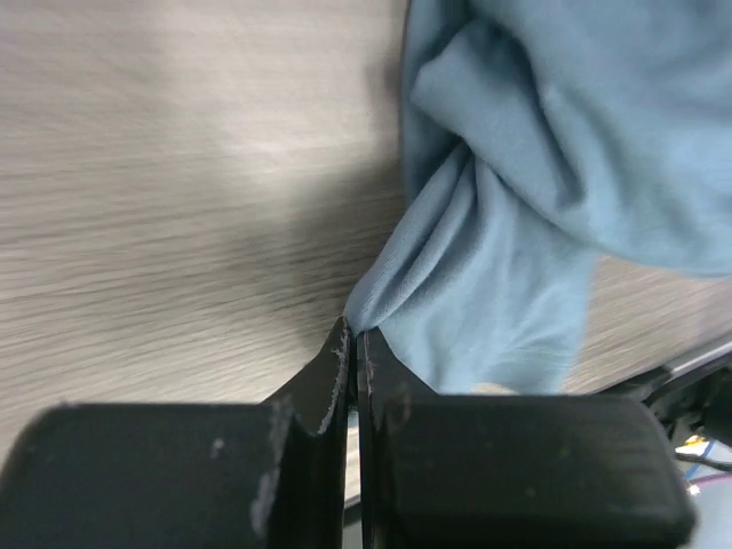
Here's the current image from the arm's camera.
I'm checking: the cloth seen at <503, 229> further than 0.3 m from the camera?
no
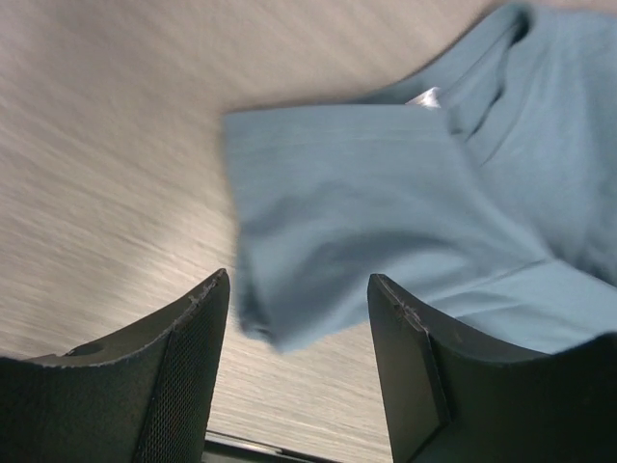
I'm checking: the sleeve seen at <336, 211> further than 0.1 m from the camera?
yes
